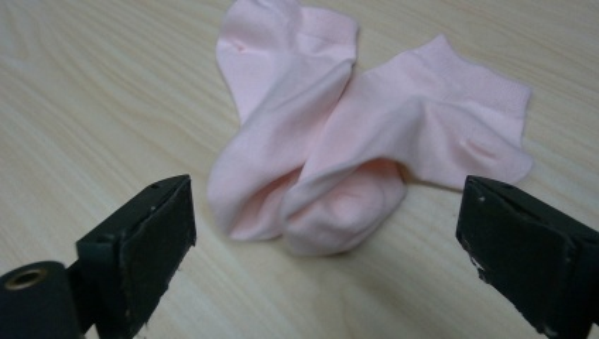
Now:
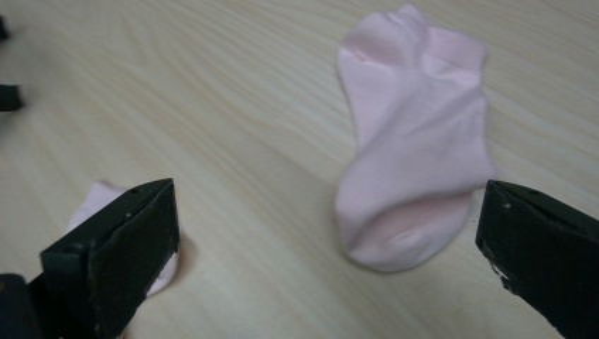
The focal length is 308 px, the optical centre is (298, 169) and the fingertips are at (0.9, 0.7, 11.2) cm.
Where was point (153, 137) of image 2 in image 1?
[27, 134]
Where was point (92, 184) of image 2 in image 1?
out of view
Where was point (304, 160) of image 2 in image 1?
[178, 149]
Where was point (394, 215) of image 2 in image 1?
[270, 195]
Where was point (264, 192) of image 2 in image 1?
[137, 184]
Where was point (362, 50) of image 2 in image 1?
[239, 38]
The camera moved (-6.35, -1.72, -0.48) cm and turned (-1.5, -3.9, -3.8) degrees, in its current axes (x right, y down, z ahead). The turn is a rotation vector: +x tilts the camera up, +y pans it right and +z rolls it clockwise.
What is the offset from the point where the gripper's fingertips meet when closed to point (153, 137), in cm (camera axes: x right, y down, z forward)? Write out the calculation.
Match in image 1: (27, 134)
Lens distortion: small
Without the rotation = (27, 134) rotated by (1.5, 3.9, 3.8) degrees = (64, 112)
Parallax in x = 64 − 153 = -89 px
Pixels from centre = 64 − 298 = -234 px
Depth = (focal length × move right − pixels from centre × move ahead) / parallax = (308 × (-6.35) − (-234) × (-0.48)) / (-89) = (-1955.8 − 112.32) / (-89) = -2068.12 / (-89) = 23.2 cm
Right of the camera = (x − centre x) × depth / focal length = (153 − 298) × 23.2 / 308 = -10.9 cm
Down from the camera = (y − centre y) × depth / focal length = (137 − 169) × 23.2 / 308 = -2.4 cm
Offset = (right, down, depth) − fingertips = (-10.9, -2.4, 23.2) − (0.9, 0.7, 11.2) = (-11.8, -3.1, 12.0) cm
Between the fingers? no
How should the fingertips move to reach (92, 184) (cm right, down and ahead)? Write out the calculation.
Match in image 1: out of view, so can't triangulate
Depth ≈ 22.5 cm
Right of the camera ≈ -15.2 cm
Down from the camera ≈ 1.1 cm
Offset = (right, down, depth) − fingertips = (-15.2, 1.1, 22.5) − (0.9, 0.7, 11.2) = (-16.1, 0.4, 11.3) cm
Between the fingers? no
